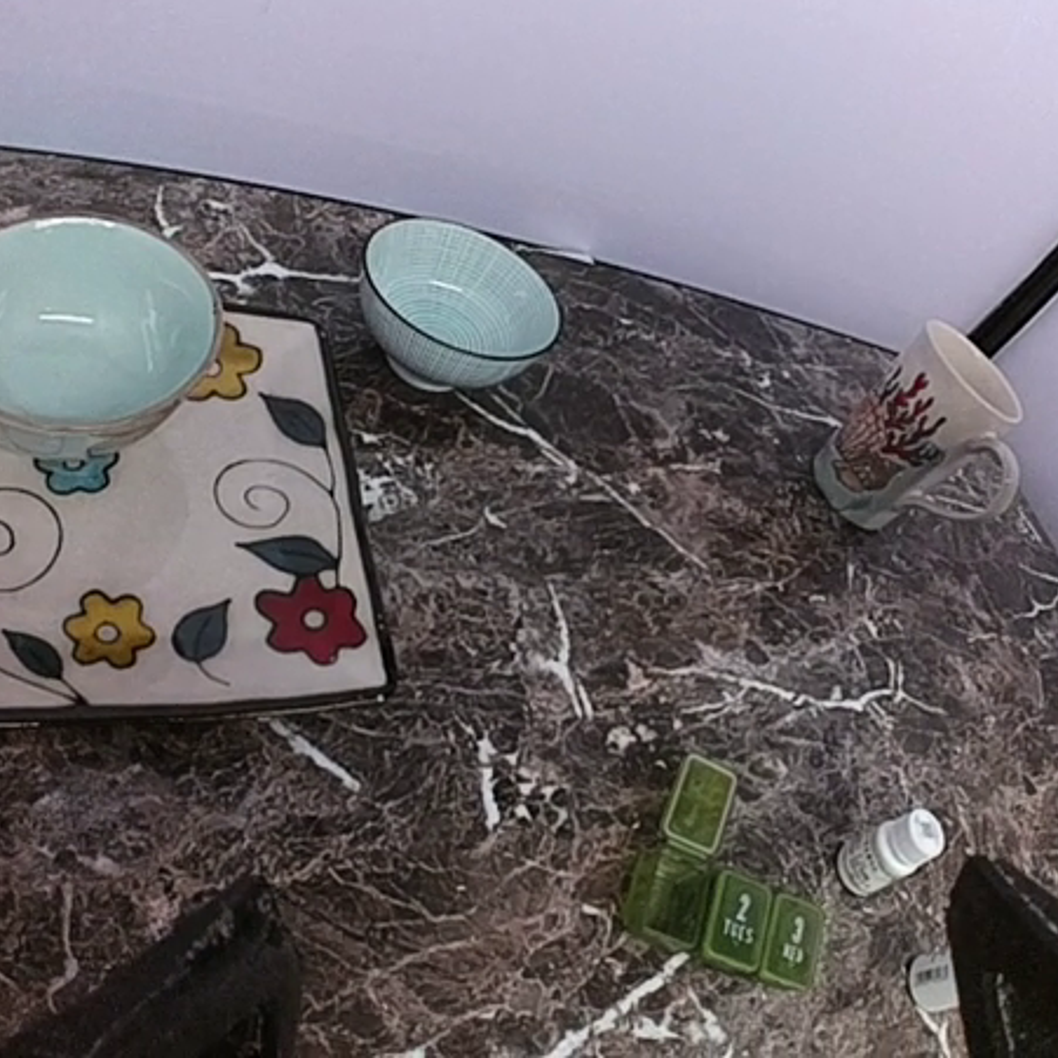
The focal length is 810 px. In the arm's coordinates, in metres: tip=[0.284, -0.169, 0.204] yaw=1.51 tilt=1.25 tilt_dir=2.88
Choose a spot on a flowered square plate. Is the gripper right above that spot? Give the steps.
Flowered square plate: at (184, 575)
Spot straight below the gripper: (325, 1028)
Error right in the picture ≈ -0.088 m
Error up in the picture ≈ 0.149 m
Picture right, in the arm's axes = (cos(yaw), sin(yaw)) = (cos(1.51), sin(1.51)) = (0.061, 0.998)
Picture up, in the arm's axes = (-sin(yaw), cos(yaw)) = (-0.998, 0.061)
Move = error right * picture right + error up * picture up = -0.088 * (0.061, 0.998) + 0.149 * (-0.998, 0.061) = (-0.154, -0.079) m
Goal = tip + move = (0.284, -0.169) + (-0.154, -0.079) = (0.130, -0.248) m
Length of the move = sqrt((-0.154)^2 + (-0.079)^2) = 0.173 m
Lined up (within 0.02 m)? 0.173 >= 0.02, so no
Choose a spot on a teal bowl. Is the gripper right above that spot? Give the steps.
Teal bowl: at (458, 313)
Spot straight below the gripper: (325, 1028)
Error right in the picture ≈ -0.009 m (as if seen from straight overhead; perspective puts the point's pixel right of the landing spot)
Error up in the picture ≈ 0.353 m
Picture right, in the arm's axes = (cos(yaw), sin(yaw)) = (cos(1.51), sin(1.51)) = (0.061, 0.998)
Picture up, in the arm's axes = (-sin(yaw), cos(yaw)) = (-0.998, 0.061)
Move = error right * picture right + error up * picture up = -0.009 * (0.061, 0.998) + 0.353 * (-0.998, 0.061) = (-0.353, 0.013) m
Goal = tip + move = (0.284, -0.169) + (-0.353, 0.013) = (-0.069, -0.156) m
Length of the move = sqrt((-0.353)^2 + 0.013^2) = 0.353 m
Lined up (within 0.02 m)? 0.353 >= 0.02, so no
